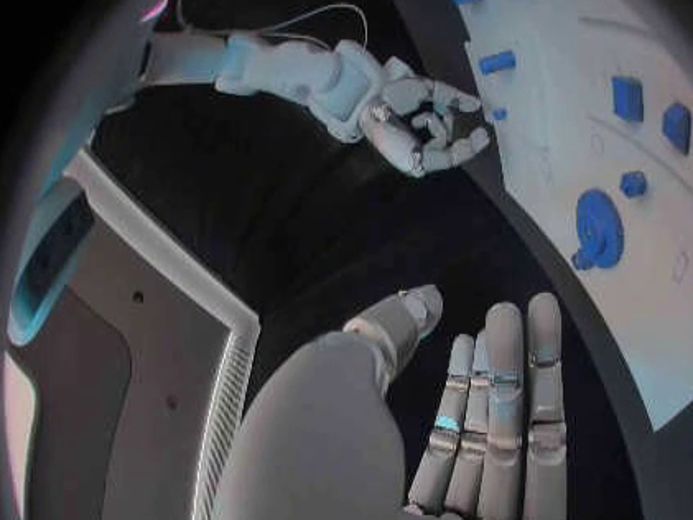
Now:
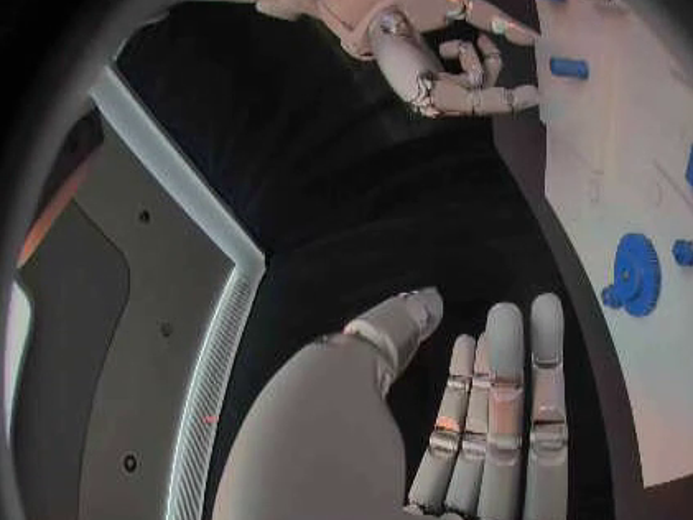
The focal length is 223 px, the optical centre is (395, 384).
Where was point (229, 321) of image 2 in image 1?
[231, 384]
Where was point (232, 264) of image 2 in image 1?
[228, 329]
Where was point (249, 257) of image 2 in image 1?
[243, 320]
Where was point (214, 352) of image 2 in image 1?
[220, 417]
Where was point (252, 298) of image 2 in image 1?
[251, 358]
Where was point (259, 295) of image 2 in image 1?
[257, 354]
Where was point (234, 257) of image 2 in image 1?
[229, 322]
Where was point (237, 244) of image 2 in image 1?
[230, 309]
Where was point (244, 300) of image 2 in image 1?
[243, 361]
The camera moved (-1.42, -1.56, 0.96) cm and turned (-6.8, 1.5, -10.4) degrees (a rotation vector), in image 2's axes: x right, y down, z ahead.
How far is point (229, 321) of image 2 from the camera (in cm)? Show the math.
Same point in image 1: (231, 384)
Lens distortion: too large to triangulate
Depth by eye: about 127.2 cm
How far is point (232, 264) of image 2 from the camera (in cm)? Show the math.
Same point in image 1: (228, 329)
Lens distortion: too large to triangulate
Depth by eye: about 128.8 cm
